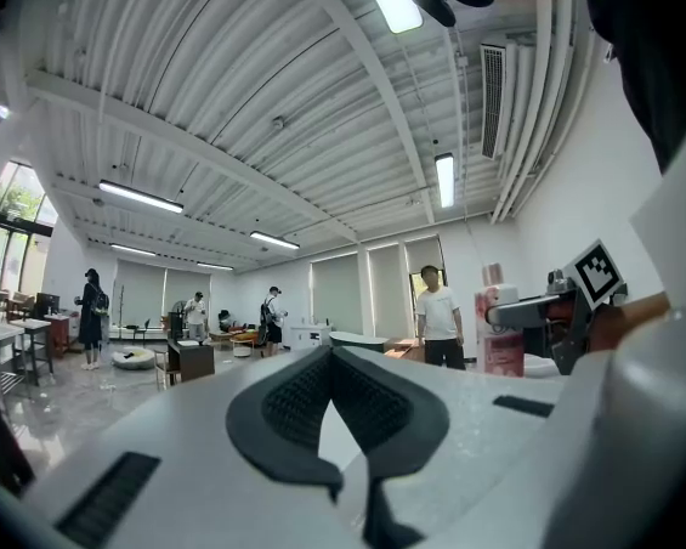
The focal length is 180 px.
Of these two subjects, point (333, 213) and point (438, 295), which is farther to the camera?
point (333, 213)

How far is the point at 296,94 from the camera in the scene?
3.309 feet

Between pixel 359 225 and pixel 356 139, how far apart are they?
6.961 ft

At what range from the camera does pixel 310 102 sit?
1.107 m

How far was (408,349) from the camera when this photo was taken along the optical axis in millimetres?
2434

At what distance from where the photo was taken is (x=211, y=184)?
1.850m

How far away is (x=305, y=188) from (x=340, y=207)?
2.490ft

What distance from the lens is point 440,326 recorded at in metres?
1.893

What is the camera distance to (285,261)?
5062 mm

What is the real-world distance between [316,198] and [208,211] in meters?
1.831

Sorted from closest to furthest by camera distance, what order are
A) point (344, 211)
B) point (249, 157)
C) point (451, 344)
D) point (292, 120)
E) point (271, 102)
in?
1. point (271, 102)
2. point (292, 120)
3. point (249, 157)
4. point (451, 344)
5. point (344, 211)

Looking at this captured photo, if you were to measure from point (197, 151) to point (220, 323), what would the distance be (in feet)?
16.679

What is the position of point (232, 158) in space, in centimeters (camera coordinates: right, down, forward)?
(-114.8, -120.7, 150.0)

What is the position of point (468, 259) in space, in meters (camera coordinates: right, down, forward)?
(2.401, -0.259, 3.160)

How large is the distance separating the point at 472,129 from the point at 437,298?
1.851 m

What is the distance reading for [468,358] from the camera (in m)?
2.915

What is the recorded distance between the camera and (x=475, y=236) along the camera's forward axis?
309.6 cm

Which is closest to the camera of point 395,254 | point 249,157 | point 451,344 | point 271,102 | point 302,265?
point 271,102

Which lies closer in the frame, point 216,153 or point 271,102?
point 271,102

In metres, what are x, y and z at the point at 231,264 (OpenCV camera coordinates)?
(-3.156, -0.259, 4.644)

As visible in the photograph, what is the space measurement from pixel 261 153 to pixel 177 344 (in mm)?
2565

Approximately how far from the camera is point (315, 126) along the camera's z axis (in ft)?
4.450

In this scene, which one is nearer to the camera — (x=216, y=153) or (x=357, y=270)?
(x=216, y=153)
